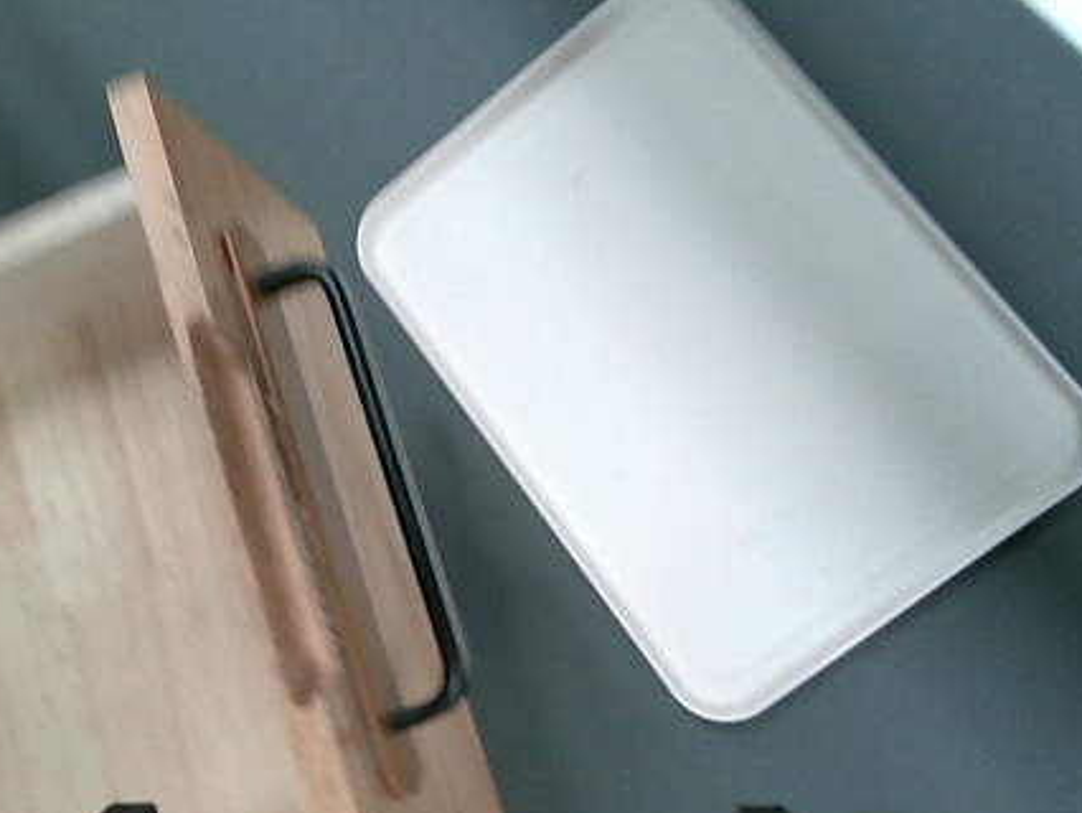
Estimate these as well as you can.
[request] If the robot picked up the pale rectangular plastic tray near (x=768, y=402) and set it down at the handle near (x=293, y=275), would the object move farther from the camera or closer to the camera?
[reply] closer
[request] Compared with the handle near (x=293, y=275), is the pale rectangular plastic tray near (x=768, y=402) further right or left in the photo?
[reply] right
[request] Based on the photo, is the pale rectangular plastic tray near (x=768, y=402) narrow enough to grip with fingers that open to 20 inches? (Y/N)
[reply] Y
[request] With the pale rectangular plastic tray near (x=768, y=402) as the fixed target, is the drawer near (x=44, y=537) moved down or up in the image?
[reply] up
[request] Using the handle near (x=293, y=275) as the anchor, say whether the drawer near (x=44, y=537) is right or left of it in the image.
[reply] left
[request] Does the drawer near (x=44, y=537) need to move down or up in the image so that it reaches the handle near (x=293, y=275)?
[reply] up
